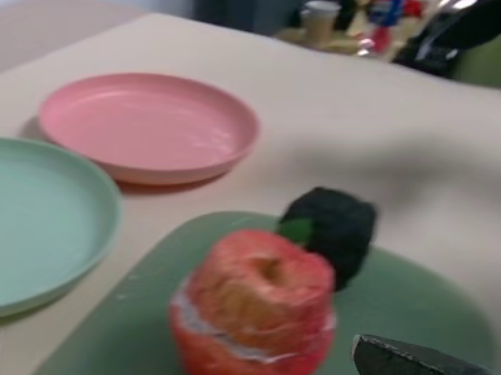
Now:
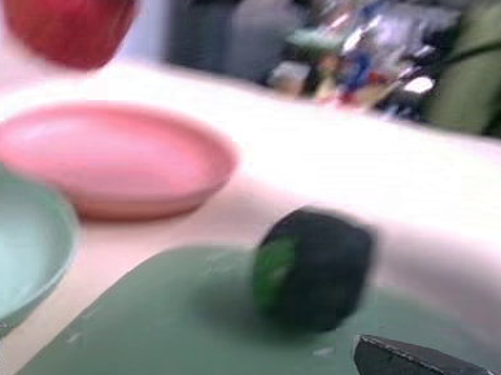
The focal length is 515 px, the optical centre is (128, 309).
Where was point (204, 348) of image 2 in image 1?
hidden
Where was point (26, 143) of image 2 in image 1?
[70, 114]
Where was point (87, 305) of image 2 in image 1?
[130, 268]
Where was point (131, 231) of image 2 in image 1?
[166, 200]
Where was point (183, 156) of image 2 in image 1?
[213, 123]
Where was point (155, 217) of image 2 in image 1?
[187, 186]
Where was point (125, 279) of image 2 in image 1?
[161, 245]
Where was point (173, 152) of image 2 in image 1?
[203, 119]
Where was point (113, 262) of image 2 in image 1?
[151, 229]
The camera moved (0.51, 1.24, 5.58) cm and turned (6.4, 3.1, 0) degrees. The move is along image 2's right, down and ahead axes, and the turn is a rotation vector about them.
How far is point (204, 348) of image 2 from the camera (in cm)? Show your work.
In image 1: hidden, so can't triangulate
Estimated depth ≈ 24.4 cm
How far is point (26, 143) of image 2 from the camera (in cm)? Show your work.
In image 1: (70, 114)
Lens distortion: small
Corrected for the turn = (70, 114) rotated by (-6.4, -3.1, 0) degrees = (44, 176)
Shift in y = 176 − 143 = 33 px
Pixels from centre = 176 − 309 = -133 px
Depth = (focal length × move down − pixels from centre × move ahead) / shift = (515 × 1.24 − (-133) × 5.58) / 33 = (638.6 − (-742.14)) / 33 = 1380.74 / 33 = 41.8 cm
